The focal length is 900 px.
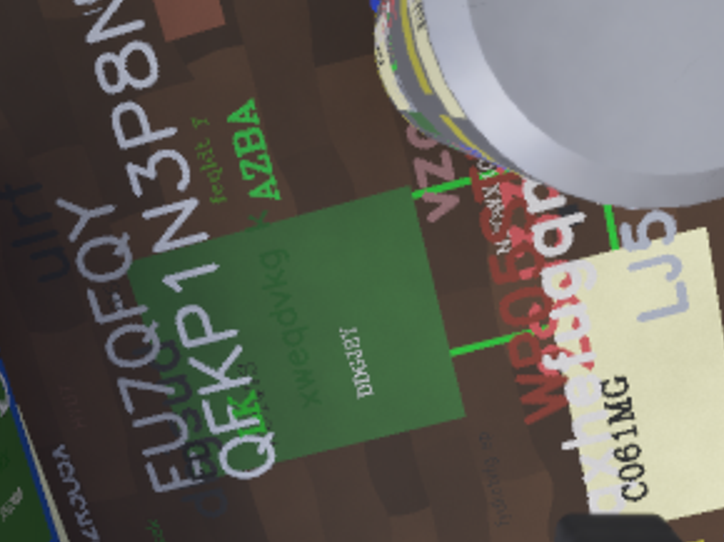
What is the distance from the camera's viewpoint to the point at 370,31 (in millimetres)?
227

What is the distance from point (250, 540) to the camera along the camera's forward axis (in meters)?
0.250

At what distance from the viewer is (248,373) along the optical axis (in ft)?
0.792

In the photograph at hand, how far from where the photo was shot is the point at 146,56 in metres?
0.226
